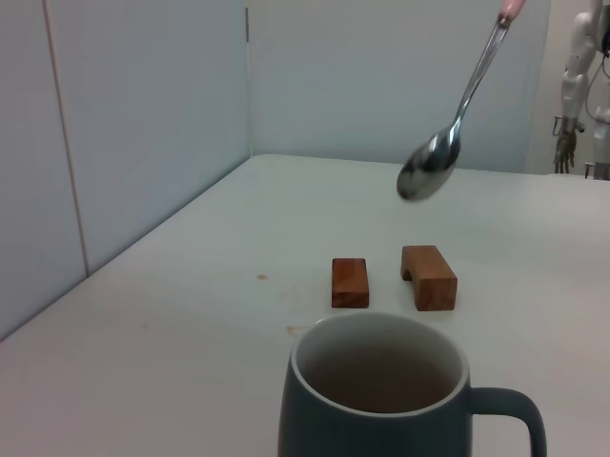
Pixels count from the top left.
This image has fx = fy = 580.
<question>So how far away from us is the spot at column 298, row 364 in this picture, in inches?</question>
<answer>I'd say 10.8 inches.</answer>
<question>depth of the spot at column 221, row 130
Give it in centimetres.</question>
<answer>It's roughly 77.1 centimetres from the lens.</answer>
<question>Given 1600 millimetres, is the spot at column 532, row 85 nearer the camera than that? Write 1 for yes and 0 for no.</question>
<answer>1</answer>
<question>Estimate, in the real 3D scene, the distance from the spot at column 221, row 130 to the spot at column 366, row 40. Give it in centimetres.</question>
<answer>Looks like 23.3 centimetres.</answer>
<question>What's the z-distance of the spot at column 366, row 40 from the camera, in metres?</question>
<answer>Depth: 0.793 metres.</answer>
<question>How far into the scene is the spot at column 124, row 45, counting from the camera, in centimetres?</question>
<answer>Estimated at 54.5 centimetres.</answer>
